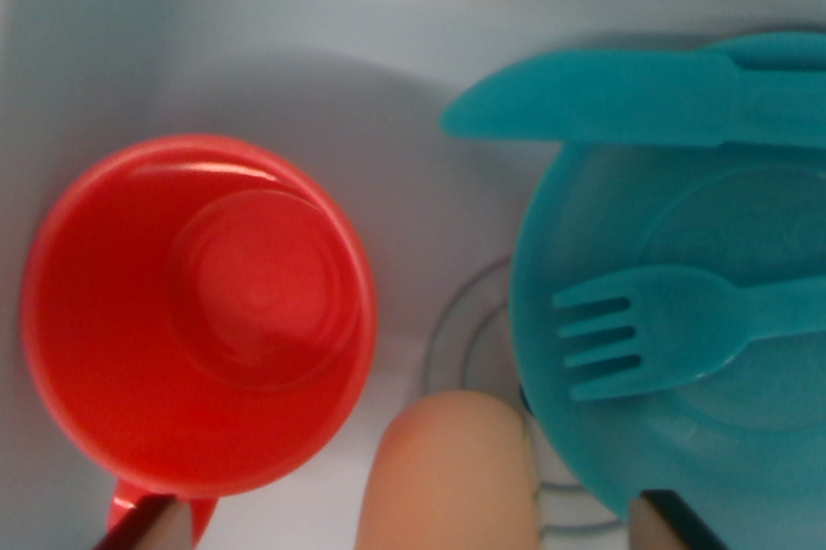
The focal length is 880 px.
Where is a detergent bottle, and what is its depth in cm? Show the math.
Location: (446, 471)
Endpoints: (371, 470), (535, 470)
Apparent size = 535 - 371 = 164 px
True size ~ 2.8 cm
Depth = focal length * true size / apparent size = 880 * 2.8 / 164 = 15.0 cm
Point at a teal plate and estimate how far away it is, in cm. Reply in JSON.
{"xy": [724, 449], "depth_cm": 17.1}
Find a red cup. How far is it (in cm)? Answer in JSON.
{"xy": [201, 312], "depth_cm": 18.4}
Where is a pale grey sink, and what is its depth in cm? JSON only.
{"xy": [377, 31], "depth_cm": 18.0}
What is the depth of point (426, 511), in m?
0.125
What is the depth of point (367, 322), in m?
0.141
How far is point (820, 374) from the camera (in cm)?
16.8
